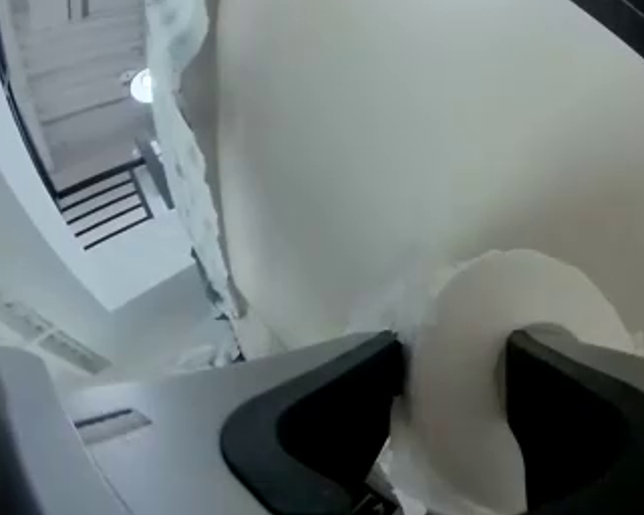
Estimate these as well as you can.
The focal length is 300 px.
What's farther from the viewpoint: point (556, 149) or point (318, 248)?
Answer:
point (318, 248)
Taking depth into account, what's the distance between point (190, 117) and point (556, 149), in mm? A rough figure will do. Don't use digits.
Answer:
four hundred seventy millimetres
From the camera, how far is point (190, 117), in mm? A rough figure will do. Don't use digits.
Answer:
four hundred twenty-seven millimetres
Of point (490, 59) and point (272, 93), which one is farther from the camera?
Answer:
point (272, 93)
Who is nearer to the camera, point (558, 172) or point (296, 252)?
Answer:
point (558, 172)
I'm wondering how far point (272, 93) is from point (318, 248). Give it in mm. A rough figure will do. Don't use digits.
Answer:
one hundred forty-three millimetres
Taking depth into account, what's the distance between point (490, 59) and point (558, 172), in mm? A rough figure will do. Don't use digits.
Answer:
fifty-seven millimetres
